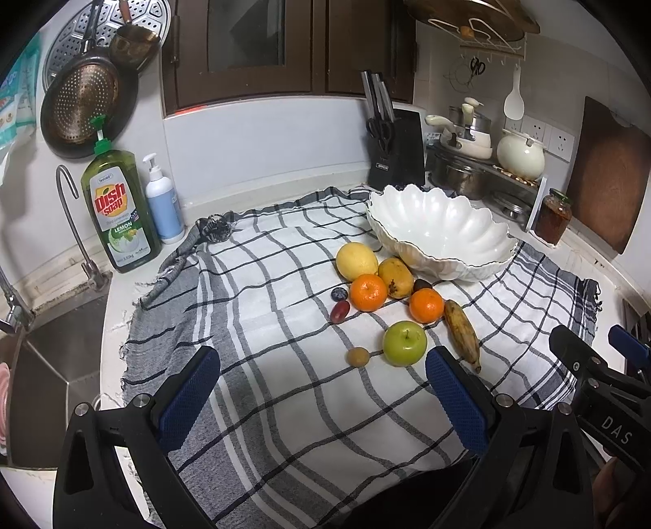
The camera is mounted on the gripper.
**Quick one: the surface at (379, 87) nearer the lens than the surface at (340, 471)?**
No

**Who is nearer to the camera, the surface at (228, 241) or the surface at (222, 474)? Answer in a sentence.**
Between the surface at (222, 474) and the surface at (228, 241), the nearer to the camera turns out to be the surface at (222, 474).

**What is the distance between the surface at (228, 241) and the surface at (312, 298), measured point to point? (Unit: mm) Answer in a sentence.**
The surface at (228, 241) and the surface at (312, 298) sit about 219 mm from each other.

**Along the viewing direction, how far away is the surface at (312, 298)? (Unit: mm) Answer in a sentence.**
The surface at (312, 298) lies at roughly 334 mm from the camera.

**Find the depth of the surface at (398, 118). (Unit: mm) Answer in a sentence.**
Seen from the camera, the surface at (398, 118) lies at a depth of 507 mm.

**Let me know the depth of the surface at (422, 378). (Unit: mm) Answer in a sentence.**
The surface at (422, 378) lies at roughly 242 mm from the camera.

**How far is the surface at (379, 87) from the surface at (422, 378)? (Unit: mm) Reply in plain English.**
Straight-line distance, the surface at (379, 87) to the surface at (422, 378): 565 mm.

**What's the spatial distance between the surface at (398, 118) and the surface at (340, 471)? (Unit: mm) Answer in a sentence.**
The Euclidean distance from the surface at (398, 118) to the surface at (340, 471) measures 675 mm.

